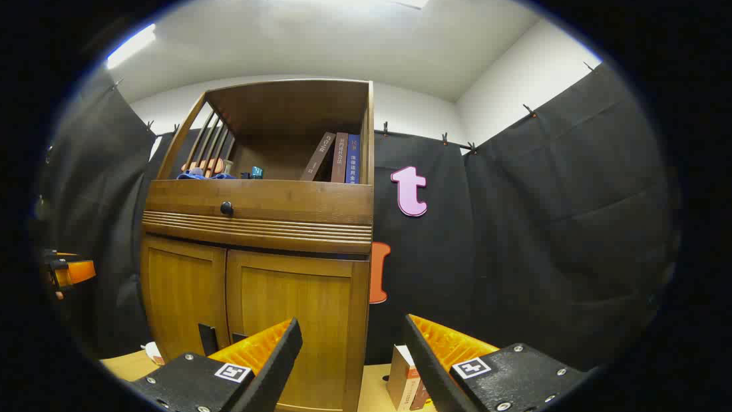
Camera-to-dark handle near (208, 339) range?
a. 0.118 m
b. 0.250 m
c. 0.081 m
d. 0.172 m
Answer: b. 0.250 m
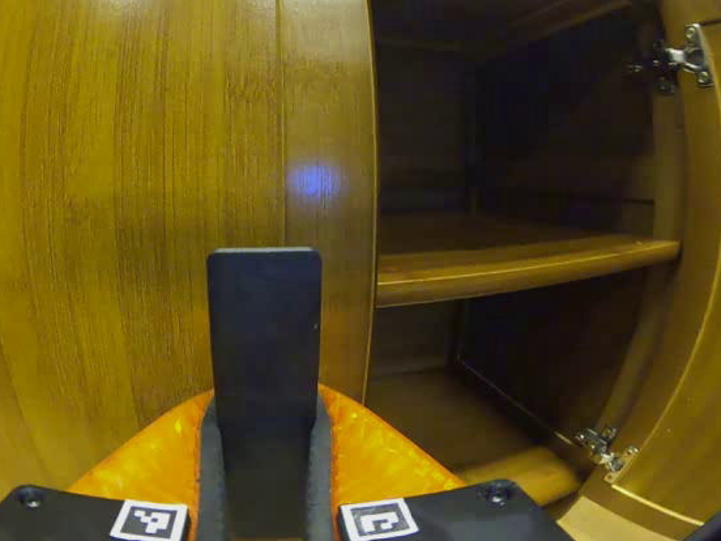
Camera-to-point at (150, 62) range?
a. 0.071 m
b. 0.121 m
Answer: b. 0.121 m
